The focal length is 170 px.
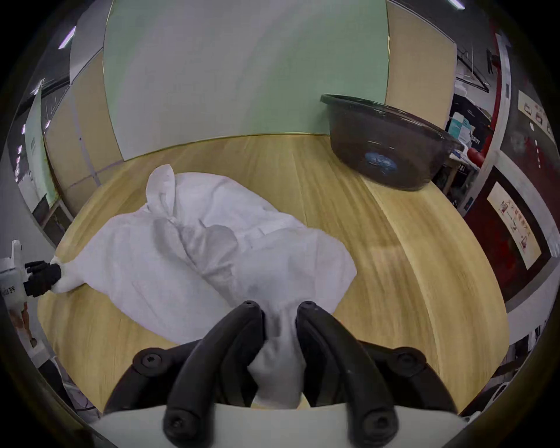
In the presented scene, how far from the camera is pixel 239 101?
1.420 feet

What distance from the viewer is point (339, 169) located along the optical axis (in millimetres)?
332

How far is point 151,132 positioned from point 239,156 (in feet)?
1.546

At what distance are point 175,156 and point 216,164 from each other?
20.6 cm

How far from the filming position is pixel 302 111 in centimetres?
45.8

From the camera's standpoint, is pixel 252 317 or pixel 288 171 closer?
pixel 252 317

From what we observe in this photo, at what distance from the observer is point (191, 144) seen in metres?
0.486

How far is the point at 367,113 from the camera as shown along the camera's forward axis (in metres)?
0.204

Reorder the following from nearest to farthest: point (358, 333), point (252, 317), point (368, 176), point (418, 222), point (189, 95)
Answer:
1. point (252, 317)
2. point (358, 333)
3. point (418, 222)
4. point (368, 176)
5. point (189, 95)

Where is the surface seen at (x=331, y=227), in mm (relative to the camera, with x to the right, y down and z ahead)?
(70, 5, 219)

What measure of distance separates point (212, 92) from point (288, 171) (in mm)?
410

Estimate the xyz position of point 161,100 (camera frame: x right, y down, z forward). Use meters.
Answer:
(-0.431, -0.451, 0.382)

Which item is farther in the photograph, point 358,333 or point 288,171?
point 288,171

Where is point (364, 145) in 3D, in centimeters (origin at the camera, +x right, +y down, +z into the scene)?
(15.9, -14.9, 26.6)

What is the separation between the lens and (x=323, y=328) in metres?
0.065

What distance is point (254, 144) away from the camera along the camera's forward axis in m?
0.428

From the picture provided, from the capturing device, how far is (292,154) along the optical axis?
0.381 metres

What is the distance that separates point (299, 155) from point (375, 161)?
177mm

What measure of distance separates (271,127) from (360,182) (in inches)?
14.61

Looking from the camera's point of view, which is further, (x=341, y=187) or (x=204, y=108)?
(x=204, y=108)

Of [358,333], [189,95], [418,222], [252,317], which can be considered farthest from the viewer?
[189,95]

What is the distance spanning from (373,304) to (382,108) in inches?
22.70

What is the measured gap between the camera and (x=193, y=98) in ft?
1.324
